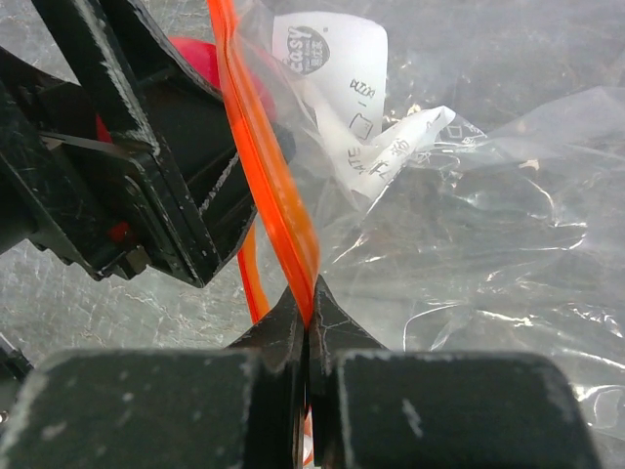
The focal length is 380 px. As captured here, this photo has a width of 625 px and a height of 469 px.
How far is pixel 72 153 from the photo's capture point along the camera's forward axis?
4.40 inches

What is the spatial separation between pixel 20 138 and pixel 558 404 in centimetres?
12.2

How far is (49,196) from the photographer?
0.10 metres

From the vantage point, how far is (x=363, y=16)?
28.1 cm

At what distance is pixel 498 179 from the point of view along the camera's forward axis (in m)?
0.24

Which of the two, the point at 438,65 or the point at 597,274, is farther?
the point at 438,65

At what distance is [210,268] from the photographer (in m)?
0.12

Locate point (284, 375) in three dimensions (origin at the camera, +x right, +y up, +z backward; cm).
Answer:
(-0.3, -1.7, -4.5)

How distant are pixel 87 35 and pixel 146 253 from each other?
0.07 metres

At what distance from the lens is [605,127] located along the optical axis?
8.67 inches

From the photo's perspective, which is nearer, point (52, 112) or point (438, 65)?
point (52, 112)

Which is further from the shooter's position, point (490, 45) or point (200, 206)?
point (490, 45)

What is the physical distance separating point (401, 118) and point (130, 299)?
267 millimetres

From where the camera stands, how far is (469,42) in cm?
25.2

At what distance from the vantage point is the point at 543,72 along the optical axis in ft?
0.77

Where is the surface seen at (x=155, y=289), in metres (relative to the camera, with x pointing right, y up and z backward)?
(-0.132, -0.046, -0.321)

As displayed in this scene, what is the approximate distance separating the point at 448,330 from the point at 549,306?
59 mm
